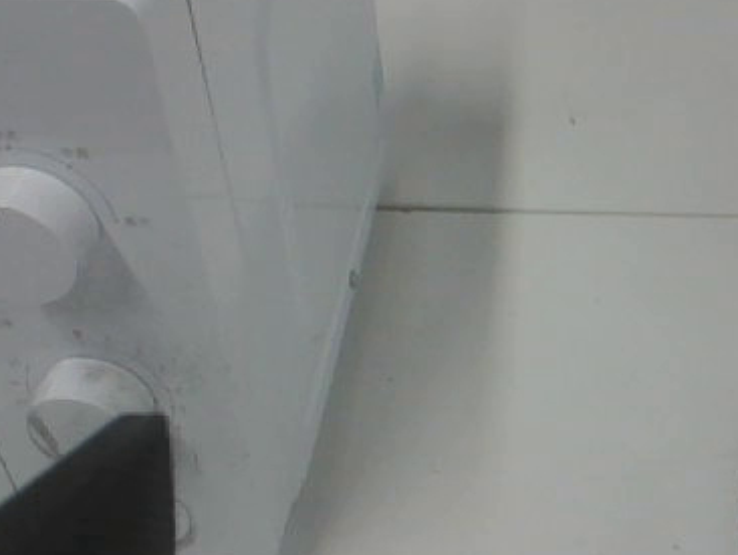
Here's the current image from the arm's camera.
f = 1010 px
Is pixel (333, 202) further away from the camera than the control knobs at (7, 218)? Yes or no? yes
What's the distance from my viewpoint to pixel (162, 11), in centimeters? 27.3 centimeters
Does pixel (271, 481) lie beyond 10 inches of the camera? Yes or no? yes
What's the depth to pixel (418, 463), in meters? 0.458 meters
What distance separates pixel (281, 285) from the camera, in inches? 15.5 inches
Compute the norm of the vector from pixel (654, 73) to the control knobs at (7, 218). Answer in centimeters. 53.0 centimeters
